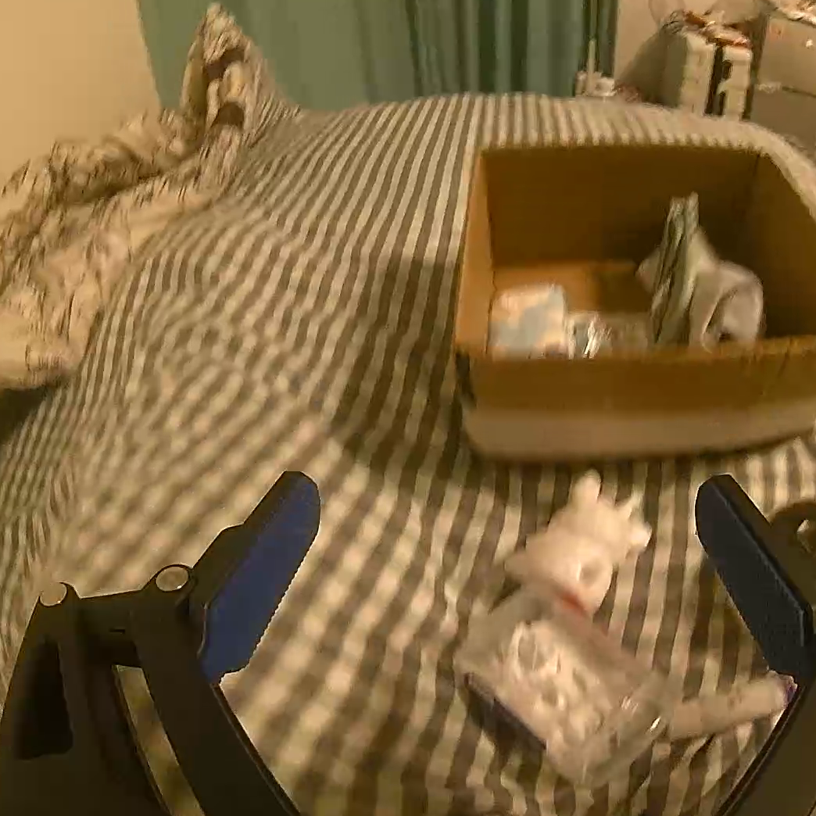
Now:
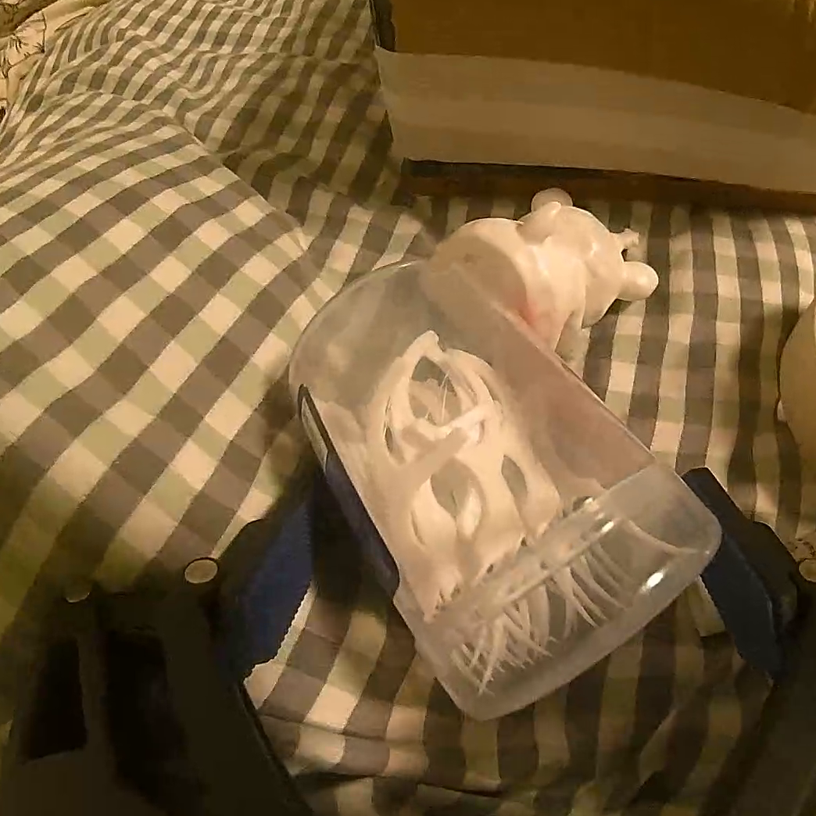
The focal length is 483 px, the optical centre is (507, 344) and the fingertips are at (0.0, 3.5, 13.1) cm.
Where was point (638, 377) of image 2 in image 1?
[634, 593]
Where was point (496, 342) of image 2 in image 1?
[558, 618]
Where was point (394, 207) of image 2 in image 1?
[473, 483]
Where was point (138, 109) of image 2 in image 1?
[272, 395]
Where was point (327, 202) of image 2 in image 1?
[429, 481]
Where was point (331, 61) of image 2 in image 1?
[405, 337]
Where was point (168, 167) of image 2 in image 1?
[323, 474]
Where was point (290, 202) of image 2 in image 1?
[400, 479]
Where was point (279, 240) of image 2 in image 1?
[407, 524]
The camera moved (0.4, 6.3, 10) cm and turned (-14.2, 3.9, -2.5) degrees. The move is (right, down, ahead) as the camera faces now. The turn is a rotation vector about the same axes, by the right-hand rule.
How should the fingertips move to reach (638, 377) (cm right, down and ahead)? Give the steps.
Match in image 1: (634, 593)
Lens distortion: too large to triangulate
Depth ≈ 15.4 cm
Right of the camera = (x - centre x) × depth / focal length = (638 - 507) × 15.4 / 483 = 4.2 cm
Down from the camera = (y - centre y) × depth / focal length = (377 - 344) × 15.4 / 483 = 1.1 cm
Offset = (right, down, depth) - fingertips = (4.2, 1.1, 15.4) - (0.0, 3.5, 13.1) = (4.2, -2.4, 2.3) cm
Between the fingers? no
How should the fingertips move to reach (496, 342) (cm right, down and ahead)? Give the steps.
Match in image 1: (558, 618)
Lens distortion: too large to triangulate
Depth ≈ 10.3 cm
Right of the camera = (x - centre x) × depth / focal length = (496 - 507) × 10.3 / 483 = -0.2 cm
Down from the camera = (y - centre y) × depth / focal length = (342 - 344) × 10.3 / 483 = 0.0 cm
Offset = (right, down, depth) - fingertips = (-0.2, 0.0, 10.3) - (0.0, 3.5, 13.1) = (-0.2, -3.5, -2.8) cm
Between the fingers? no
